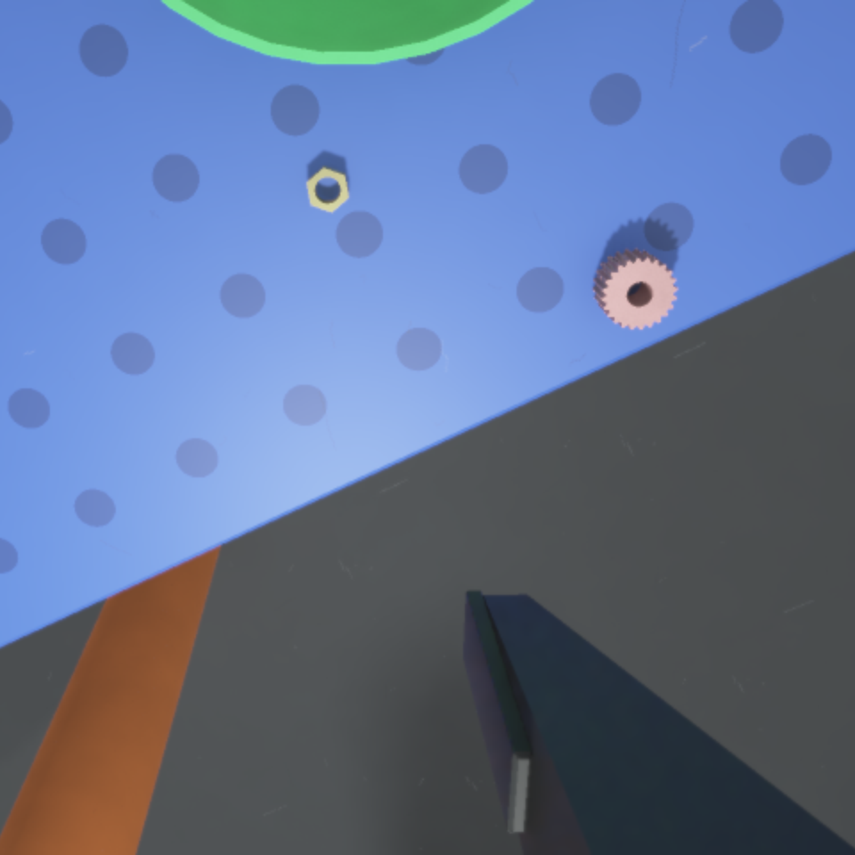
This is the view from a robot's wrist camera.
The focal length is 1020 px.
Operator: how much distance between gripper fingers and the nut at (x=321, y=202)
Report lengths in cm. Roughly is fine. Write numbers in words.
Robot: twenty-five centimetres
Operator: How would you describe where the spot at (x=152, y=86) is, relative to the fingers, on all three gripper axes (cm)? Roughly is fine. Write numbers in words.
Robot: left three centimetres, then up four centimetres, then forward twenty-six centimetres
Operator: Is the tool tip left of the gear at (x=645, y=298)? Return a boolean.
Robot: true
